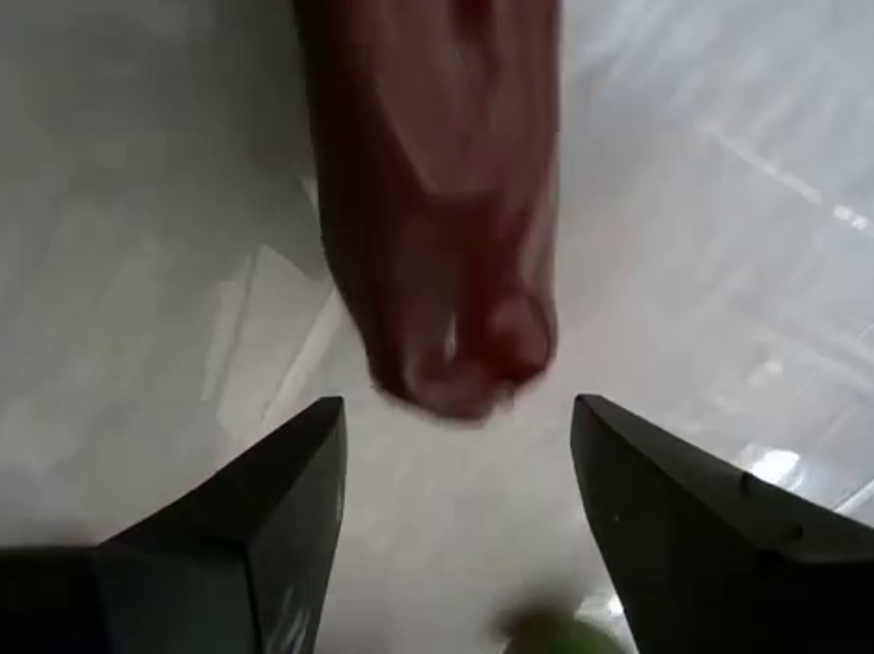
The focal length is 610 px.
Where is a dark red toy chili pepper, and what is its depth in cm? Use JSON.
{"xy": [429, 54], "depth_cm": 8.1}
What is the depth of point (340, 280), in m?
0.108
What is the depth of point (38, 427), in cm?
14.0
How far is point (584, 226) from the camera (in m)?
0.131
